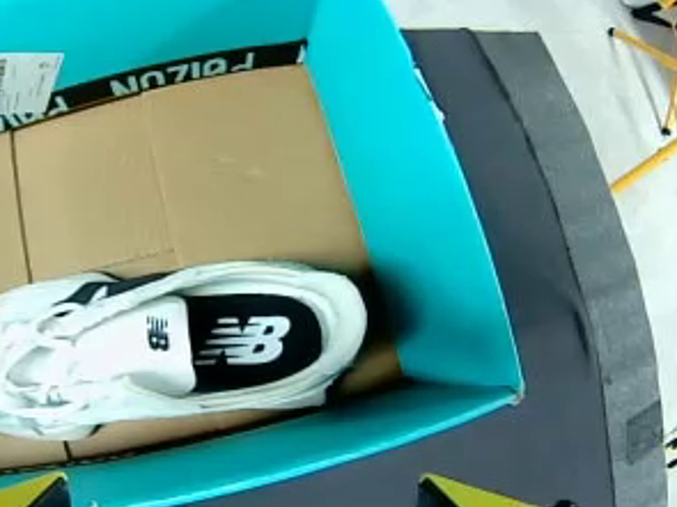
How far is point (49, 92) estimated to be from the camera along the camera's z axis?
0.300 m

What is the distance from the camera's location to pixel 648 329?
43.2 cm

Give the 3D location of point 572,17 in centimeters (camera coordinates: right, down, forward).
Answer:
(100.1, -97.8, 165.5)

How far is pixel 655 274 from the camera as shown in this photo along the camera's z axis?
1426 millimetres

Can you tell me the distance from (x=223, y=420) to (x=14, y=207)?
0.760ft

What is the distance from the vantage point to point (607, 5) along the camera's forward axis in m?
1.763

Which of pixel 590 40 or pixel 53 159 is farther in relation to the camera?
pixel 590 40

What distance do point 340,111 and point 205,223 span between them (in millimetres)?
130

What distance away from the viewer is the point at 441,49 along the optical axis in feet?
1.461

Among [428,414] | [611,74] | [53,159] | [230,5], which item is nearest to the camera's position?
[428,414]

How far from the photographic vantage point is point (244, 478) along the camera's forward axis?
0.175 m

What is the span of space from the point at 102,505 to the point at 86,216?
0.772ft

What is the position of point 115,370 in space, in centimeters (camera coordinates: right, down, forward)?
(-11.4, 6.0, 22.5)

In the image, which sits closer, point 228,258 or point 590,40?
point 228,258

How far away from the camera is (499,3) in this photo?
1563 mm

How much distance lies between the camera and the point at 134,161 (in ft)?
1.127

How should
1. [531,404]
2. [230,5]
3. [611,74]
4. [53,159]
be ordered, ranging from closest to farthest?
1. [230,5]
2. [53,159]
3. [531,404]
4. [611,74]

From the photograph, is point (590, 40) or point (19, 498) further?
point (590, 40)

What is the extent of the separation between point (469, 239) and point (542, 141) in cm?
28.1

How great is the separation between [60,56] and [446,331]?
1.000 ft

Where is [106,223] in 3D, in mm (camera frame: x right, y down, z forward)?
(-170, -25, 329)

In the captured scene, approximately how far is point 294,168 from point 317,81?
7.6cm

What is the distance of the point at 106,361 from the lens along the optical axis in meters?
0.226
